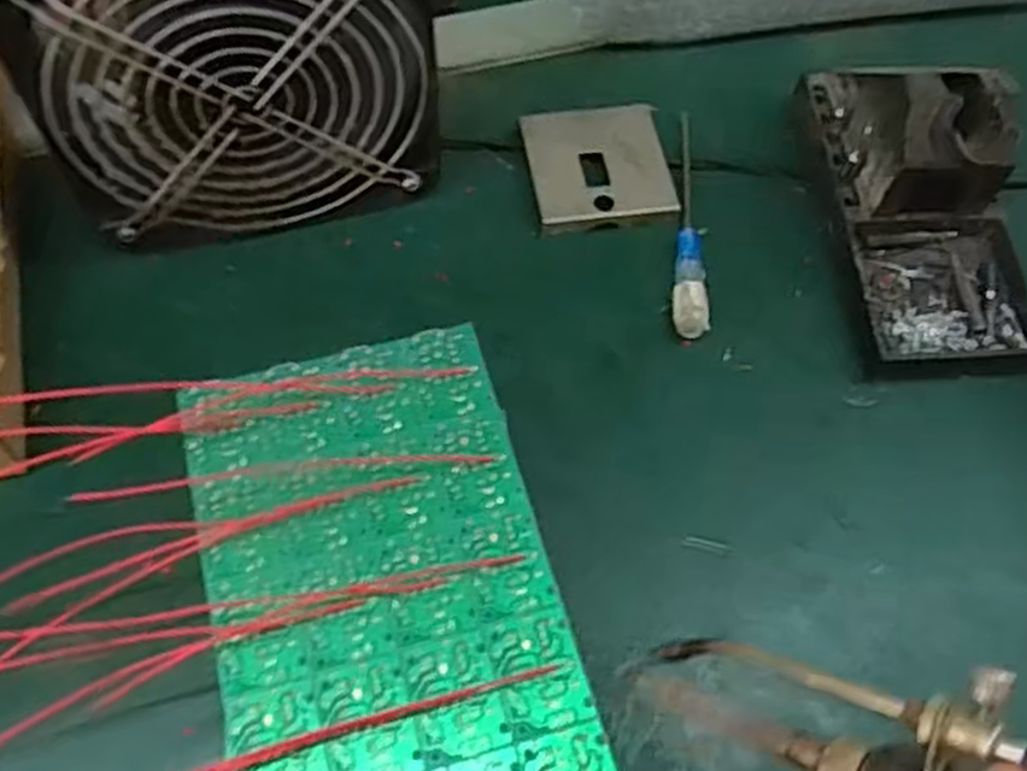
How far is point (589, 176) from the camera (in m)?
0.433
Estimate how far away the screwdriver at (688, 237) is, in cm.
42.7
